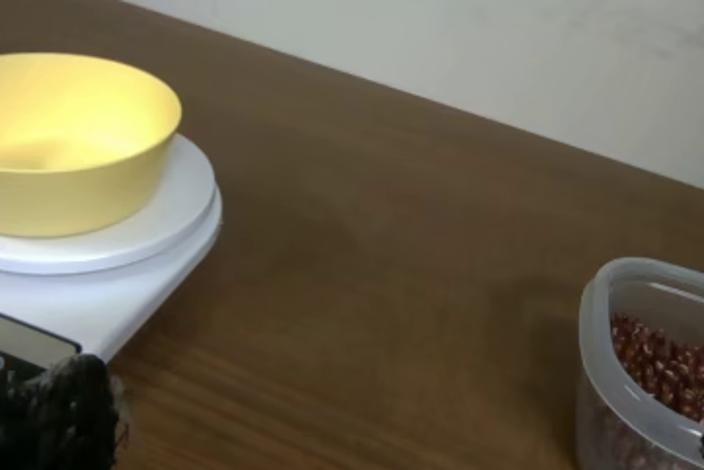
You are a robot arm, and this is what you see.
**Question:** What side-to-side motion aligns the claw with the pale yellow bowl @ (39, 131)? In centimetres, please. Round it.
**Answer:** 21 left

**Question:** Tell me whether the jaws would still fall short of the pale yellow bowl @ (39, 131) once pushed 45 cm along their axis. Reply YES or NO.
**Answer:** NO

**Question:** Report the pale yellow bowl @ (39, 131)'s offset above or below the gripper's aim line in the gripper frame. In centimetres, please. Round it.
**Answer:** 6 down

